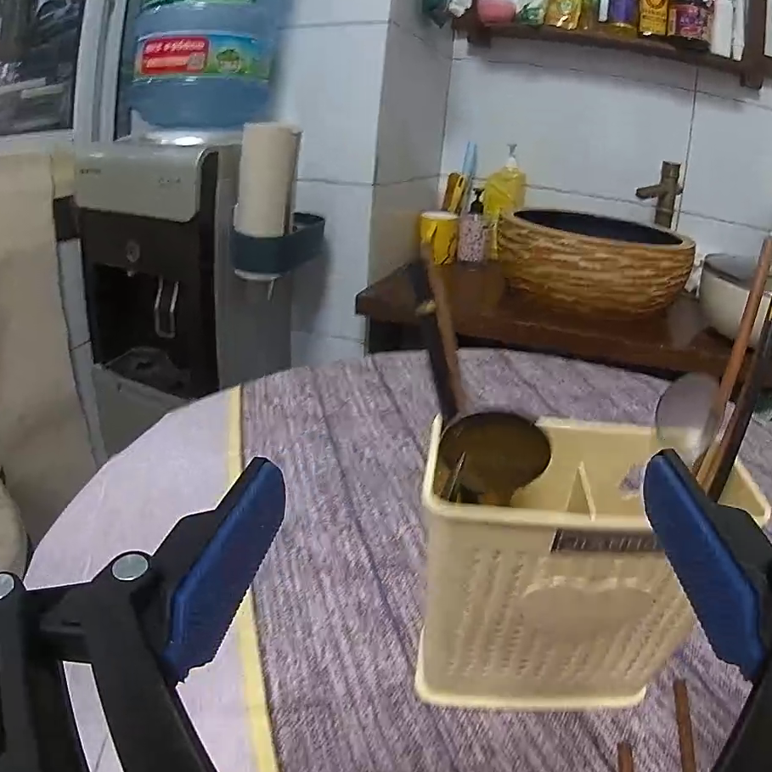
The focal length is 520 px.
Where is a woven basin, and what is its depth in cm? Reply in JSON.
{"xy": [581, 262], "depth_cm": 81.1}
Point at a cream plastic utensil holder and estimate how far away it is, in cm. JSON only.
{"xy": [553, 603], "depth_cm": 18.8}
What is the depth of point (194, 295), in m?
0.718
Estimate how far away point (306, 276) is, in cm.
96.8
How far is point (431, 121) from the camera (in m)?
1.116
